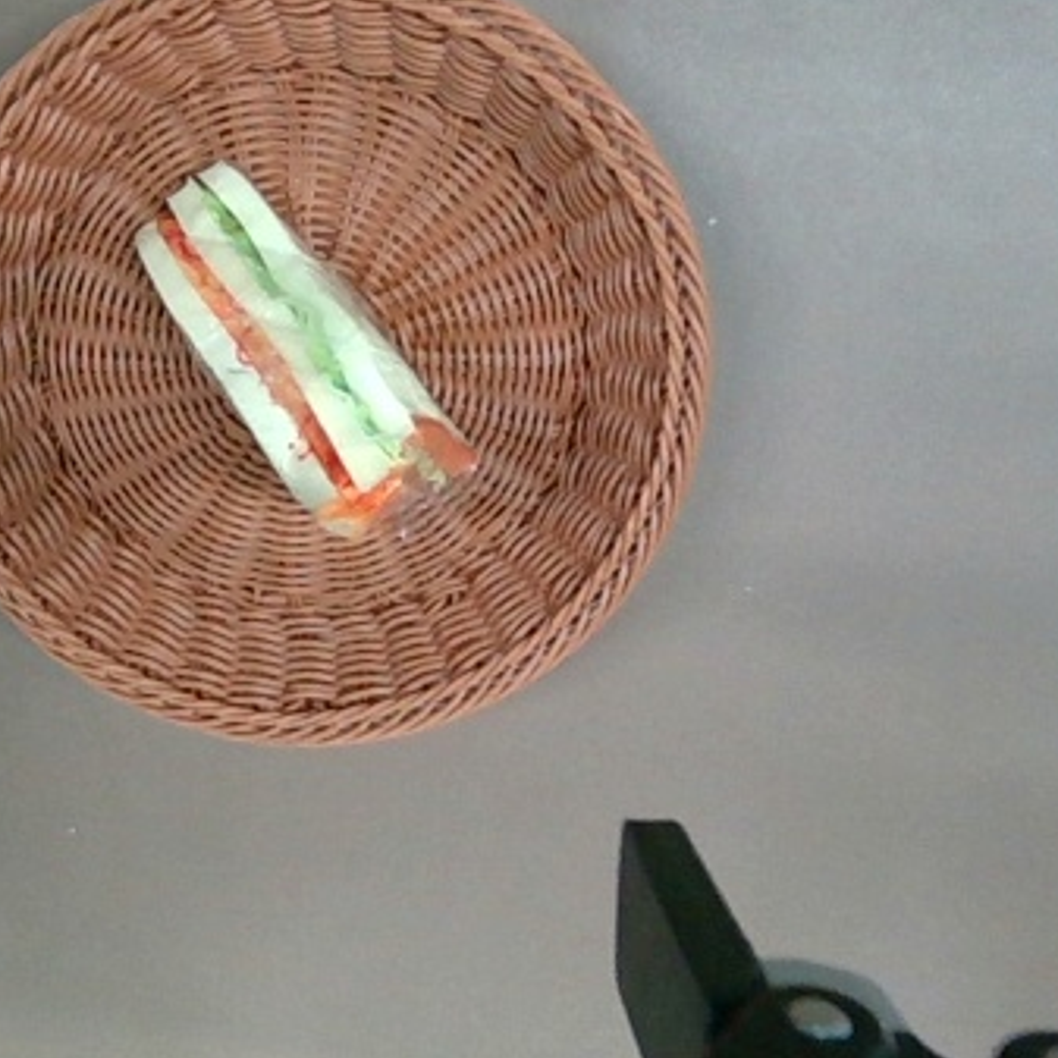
When sorting by increasing size, is it an error if the sandwich comes later than the basket at pixel 437,145?
Answer: Yes
Would the sandwich fit inside a box that only just holds the basket at pixel 437,145?
Answer: Yes
Is it false that the sandwich sits left of the photo's centre?
Answer: No
